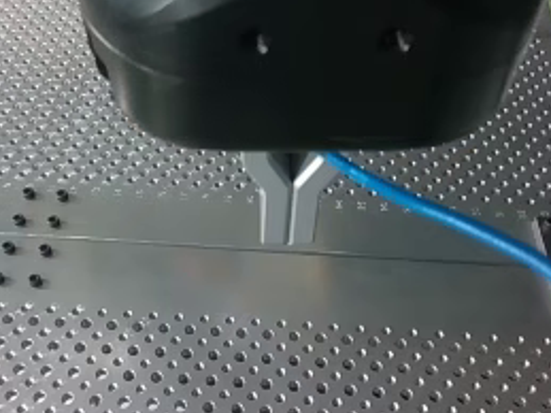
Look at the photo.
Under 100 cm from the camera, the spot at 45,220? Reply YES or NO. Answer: YES.
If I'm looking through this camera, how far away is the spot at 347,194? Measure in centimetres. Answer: Somewhere near 58.7 cm.
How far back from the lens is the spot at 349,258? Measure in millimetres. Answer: It's roughly 542 mm from the lens.
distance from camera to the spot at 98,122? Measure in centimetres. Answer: Maybe 63.0 cm.
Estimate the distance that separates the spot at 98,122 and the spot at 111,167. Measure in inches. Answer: Estimated: 2.5 in.
